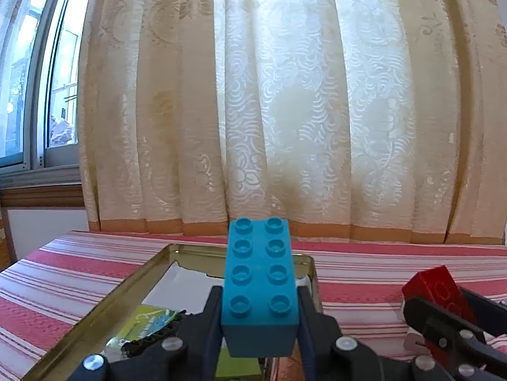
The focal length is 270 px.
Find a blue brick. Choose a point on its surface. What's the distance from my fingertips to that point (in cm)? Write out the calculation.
Where the fingertips would meet: pixel (258, 296), depth ≈ 13.1 cm
Blue brick: pixel (260, 290), depth ≈ 10.7 cm
Ahead = object depth - fingertip depth = 10.7 - 13.1 = -2.4 cm
Right of the fingertips ≈ 0.1 cm
Down from the fingertips ≈ -0.9 cm
Distance = sqrt(ahead^2 + right^2 + down^2) = sqrt((-2.4)^2 + 0.1^2 + (-0.9)^2) = 2.6 cm
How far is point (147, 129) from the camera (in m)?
0.451
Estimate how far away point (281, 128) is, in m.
0.486
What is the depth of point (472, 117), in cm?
40.5
